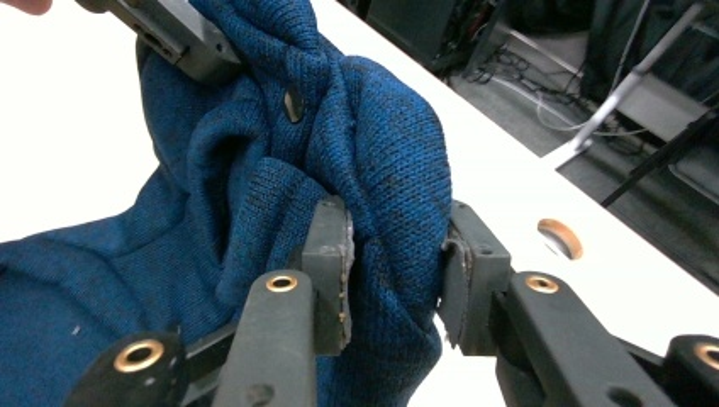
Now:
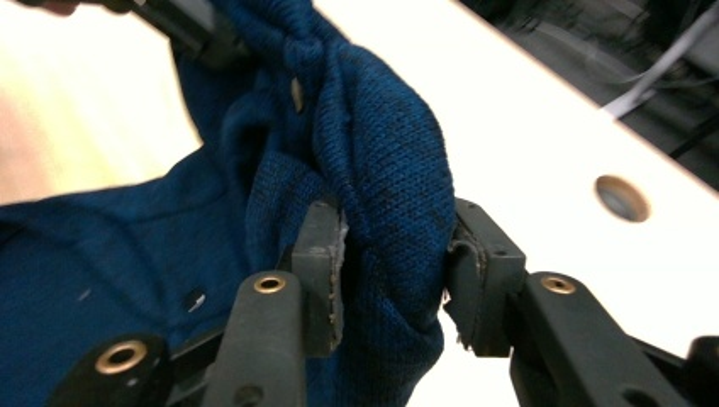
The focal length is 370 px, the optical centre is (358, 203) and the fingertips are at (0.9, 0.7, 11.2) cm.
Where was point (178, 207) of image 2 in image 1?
[150, 236]
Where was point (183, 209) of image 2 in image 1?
[154, 238]
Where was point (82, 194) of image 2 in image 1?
[64, 230]
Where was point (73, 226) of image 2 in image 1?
[58, 264]
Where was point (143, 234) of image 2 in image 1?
[124, 267]
